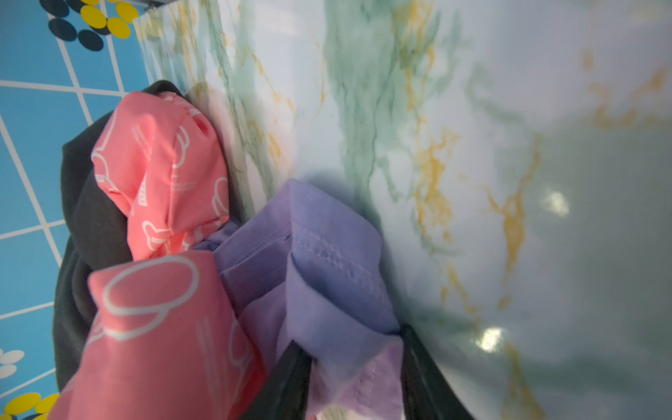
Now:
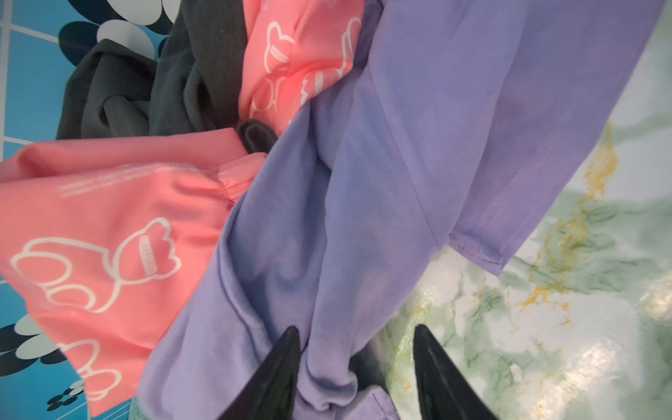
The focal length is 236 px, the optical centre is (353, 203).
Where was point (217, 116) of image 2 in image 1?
hidden
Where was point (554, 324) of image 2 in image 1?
out of view
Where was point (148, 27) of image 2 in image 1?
hidden
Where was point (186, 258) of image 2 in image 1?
out of view
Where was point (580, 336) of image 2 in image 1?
out of view
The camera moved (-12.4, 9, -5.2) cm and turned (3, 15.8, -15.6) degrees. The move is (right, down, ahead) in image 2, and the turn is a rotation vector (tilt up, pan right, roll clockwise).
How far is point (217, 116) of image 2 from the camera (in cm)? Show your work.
In image 1: hidden, so can't triangulate
Depth: about 17.2 cm
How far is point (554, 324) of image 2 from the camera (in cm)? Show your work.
In image 1: out of view, so can't triangulate
Depth: about 14.4 cm
